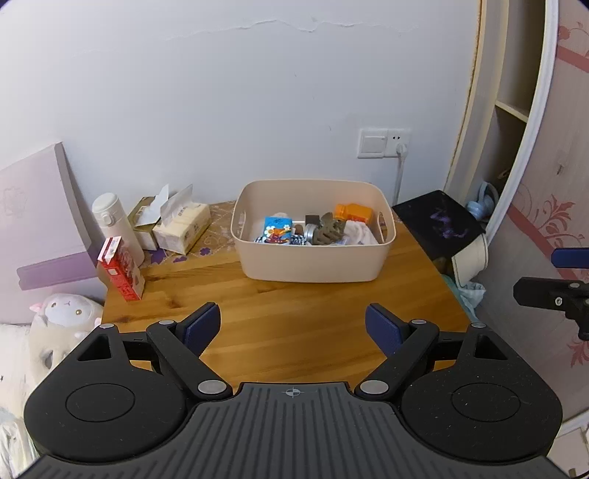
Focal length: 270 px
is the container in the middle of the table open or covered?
It's open at the top.
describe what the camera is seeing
A wooden table against a pale wall holds a cream bin of assorted small items, with a white flask, tissues and a red carton to the left and black gripper parts in the foreground.
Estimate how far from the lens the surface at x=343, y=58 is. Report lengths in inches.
21.7in
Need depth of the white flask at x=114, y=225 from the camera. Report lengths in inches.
18.6in
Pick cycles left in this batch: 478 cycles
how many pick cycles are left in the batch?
There are 478 cycles left.
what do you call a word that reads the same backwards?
A palindrome
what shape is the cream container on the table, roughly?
Rectangular with rounded corners
